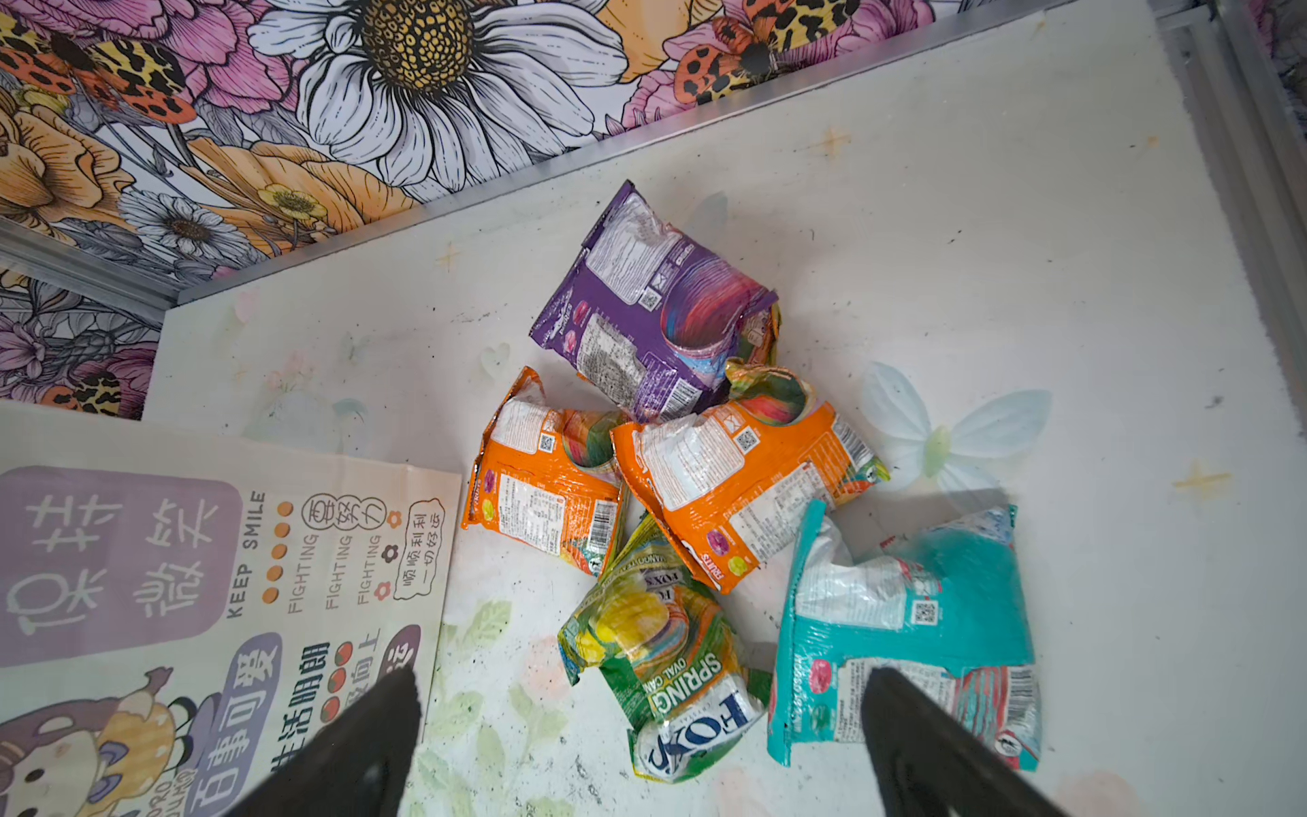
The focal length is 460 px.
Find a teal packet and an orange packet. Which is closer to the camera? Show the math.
Teal packet: pixel (923, 611), depth ≈ 23.3 cm
Orange packet: pixel (546, 491), depth ≈ 33.9 cm
Comparison: 23.3 < 33.9
Closer: teal packet
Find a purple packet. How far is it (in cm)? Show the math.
Position in the image: (651, 310)
Endpoints: (605, 394), (713, 253)
Apparent size = sqrt((713 - 605)^2 + (394 - 253)^2) = 178 px
Actual size ≈ 11.8 cm
Distance from the camera = focal length * actual size / apparent size = 460 * 11.8 / 178 = 30.5 cm
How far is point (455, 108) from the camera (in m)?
0.429
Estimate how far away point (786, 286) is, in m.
0.350
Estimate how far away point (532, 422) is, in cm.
34.0
